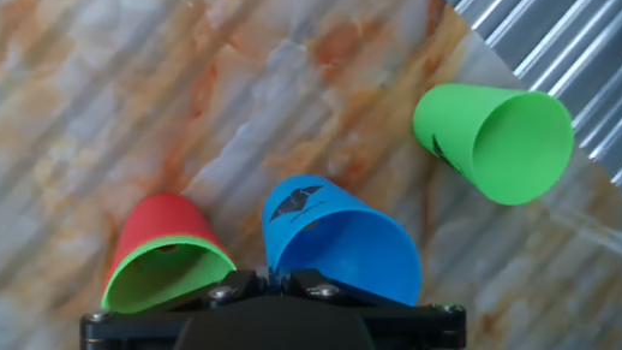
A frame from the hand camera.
Q1. What's the actual width across the green cup at (498,131) (mm)? Roughly is fine.
A1. 70

Q2. Work out how long the green cup at (498,131) is. (Unit: mm) Roughly is fine.
A2. 103

Q3. what is distance of the green cup at (498,131) to the camera
(Unit: mm) Roughly is fine.
A3. 409

